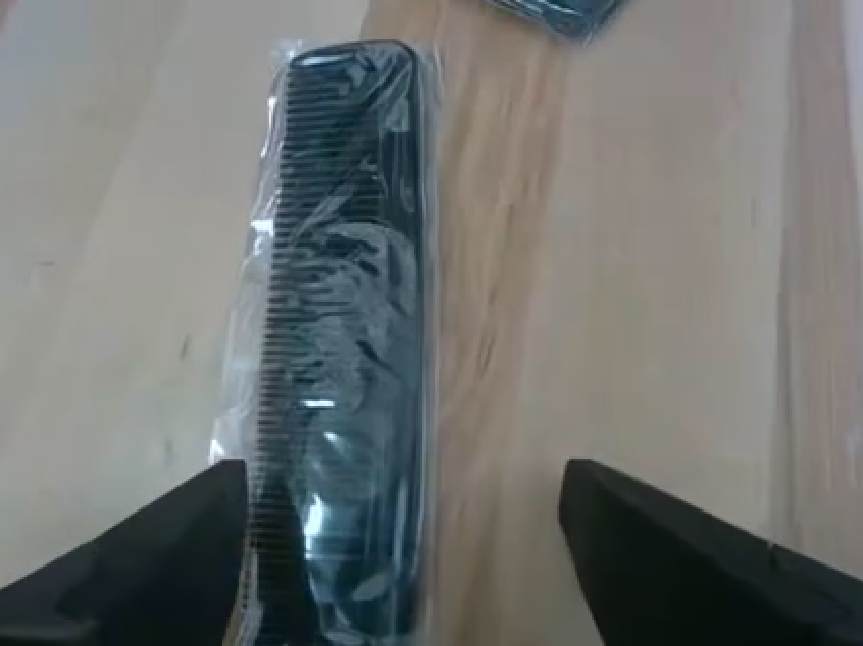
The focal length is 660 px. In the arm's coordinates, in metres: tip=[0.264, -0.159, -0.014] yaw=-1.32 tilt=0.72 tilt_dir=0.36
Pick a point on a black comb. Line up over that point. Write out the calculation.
Black comb: pixel (337, 512)
Going straight down, the gripper lands at: (418, 488)
Offset right in the image: about -0.013 m
Offset up in the image: about -0.005 m
Image right, in the arm's axes = (cos(yaw), sin(yaw)) = (cos(-1.32), sin(-1.32)) = (0.248, -0.969)
Image up, in the arm's axes = (-sin(yaw), cos(yaw)) = (0.969, 0.248)
Move = offset right * image right + offset up * image up = -0.013 * (0.248, -0.969) + (-0.005) * (0.969, 0.248) = (-0.008, 0.011) m
Goal = tip + move = (0.264, -0.159) + (-0.008, 0.011) = (0.256, -0.148) m
Distance to move = sqrt((-0.008)^2 + 0.011^2) = 0.014 m
Lined up to begin with (within 0.02 m)? 0.014 < 0.02, so yes
